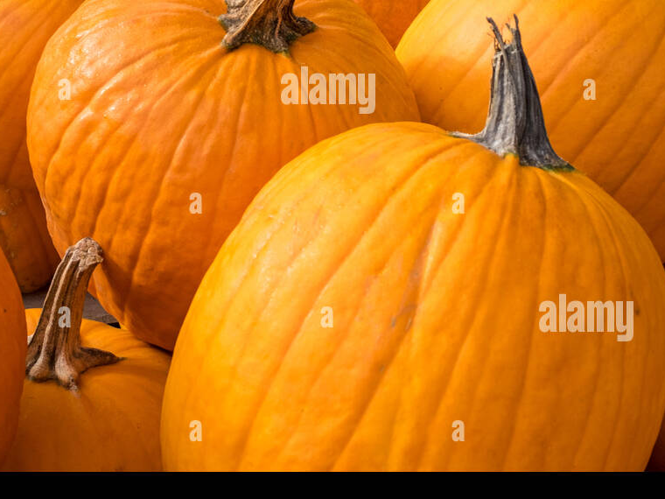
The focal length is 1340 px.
distance the pumpkin @ 426,308 and the pumpkin stem @ 514,107
(in millimeters)
I'd say 152 mm.
Give me the range from the camera to the pumpkin @ 426,308. (in millimeters)
That's 820 mm.
How far away does the pumpkin stem @ 514,107 sit from the point where this was shot in millimeters?
Estimated at 882 mm.
please estimate depth for point 276,235
(in millimeters)
About 859 mm from the camera.
